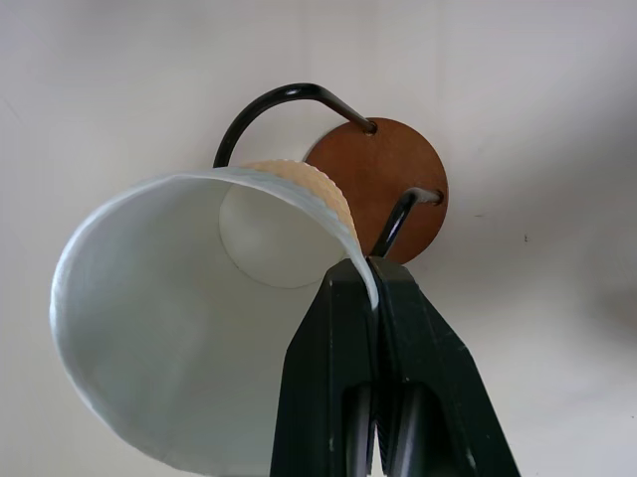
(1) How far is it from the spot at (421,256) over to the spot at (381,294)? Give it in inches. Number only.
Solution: 8.1
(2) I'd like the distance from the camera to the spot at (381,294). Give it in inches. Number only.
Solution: 2.8
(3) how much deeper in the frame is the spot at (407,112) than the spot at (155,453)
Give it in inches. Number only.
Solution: 7.1
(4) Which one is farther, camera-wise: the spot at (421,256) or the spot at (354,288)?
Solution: spot at (421,256)
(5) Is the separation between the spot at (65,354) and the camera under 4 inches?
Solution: yes
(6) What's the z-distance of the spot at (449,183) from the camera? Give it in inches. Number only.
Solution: 10.1
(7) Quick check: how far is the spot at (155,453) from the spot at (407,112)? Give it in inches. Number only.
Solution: 9.4
